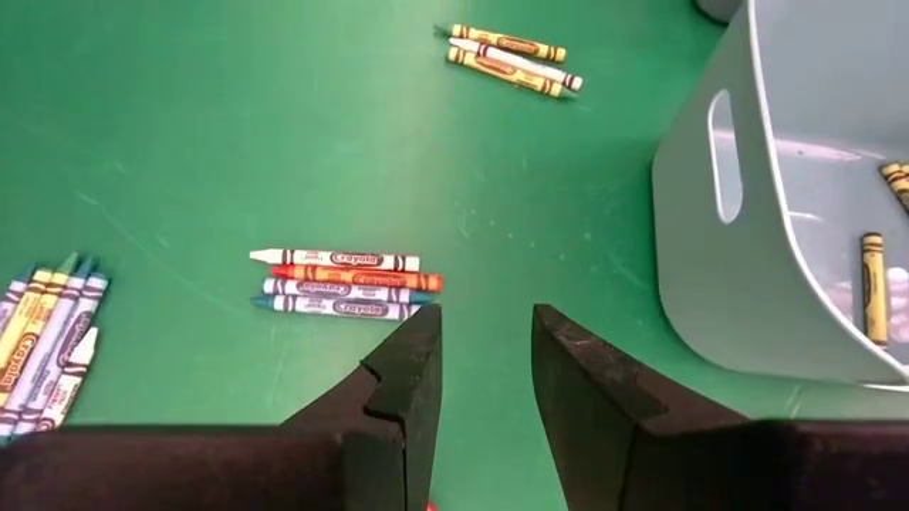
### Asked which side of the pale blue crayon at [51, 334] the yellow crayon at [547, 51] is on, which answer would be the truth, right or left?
right

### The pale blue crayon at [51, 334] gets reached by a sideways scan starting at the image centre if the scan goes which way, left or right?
left

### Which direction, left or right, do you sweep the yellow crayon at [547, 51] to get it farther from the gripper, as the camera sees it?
right

